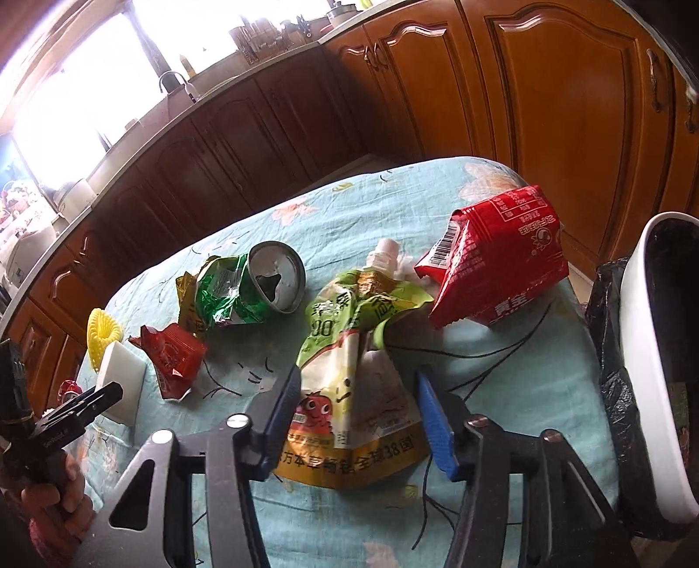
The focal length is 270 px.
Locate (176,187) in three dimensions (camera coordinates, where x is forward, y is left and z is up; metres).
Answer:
(1.040, 0.885, 0.559)

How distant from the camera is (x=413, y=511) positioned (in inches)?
3.50

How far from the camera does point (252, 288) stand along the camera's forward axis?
6.39 inches

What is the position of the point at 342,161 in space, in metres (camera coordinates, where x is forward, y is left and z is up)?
(1.318, 0.065, 0.742)

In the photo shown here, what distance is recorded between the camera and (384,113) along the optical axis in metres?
0.918

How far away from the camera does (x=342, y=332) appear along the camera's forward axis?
124 millimetres

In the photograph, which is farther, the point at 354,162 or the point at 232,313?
the point at 354,162

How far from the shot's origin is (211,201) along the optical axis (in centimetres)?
117.2

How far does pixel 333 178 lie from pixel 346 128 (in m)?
0.287

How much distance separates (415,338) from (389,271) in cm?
4.3

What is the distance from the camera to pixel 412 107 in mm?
744

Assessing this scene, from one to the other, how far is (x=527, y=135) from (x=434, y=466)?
67.6 cm

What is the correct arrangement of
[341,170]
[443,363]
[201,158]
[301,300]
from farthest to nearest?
[341,170], [201,158], [301,300], [443,363]

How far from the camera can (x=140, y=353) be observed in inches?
10.18

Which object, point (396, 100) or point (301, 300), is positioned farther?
point (396, 100)

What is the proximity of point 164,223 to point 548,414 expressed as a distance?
1559 mm

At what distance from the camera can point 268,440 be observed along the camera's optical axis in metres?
0.072
